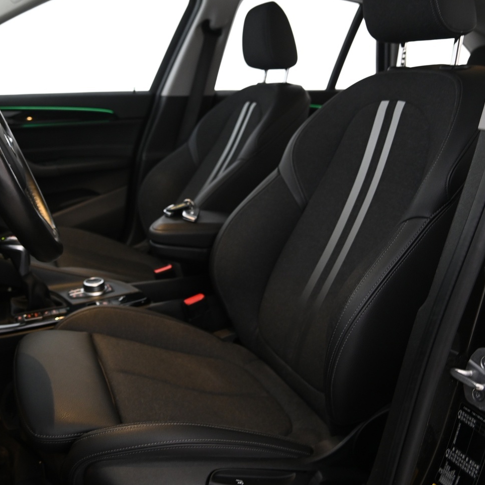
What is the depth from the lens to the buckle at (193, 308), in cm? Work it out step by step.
Edge pixels: (183, 310), (206, 300)
Actual size across the view ≈ 5.9 cm
Size in the image = √((206 − 183)² + (310 − 300)²) = 25 px
Focal length ≈ 540 px
Distance from the camera = focal length × actual size / size in the image = 540 × 5.9 / 25 = 127.4 cm
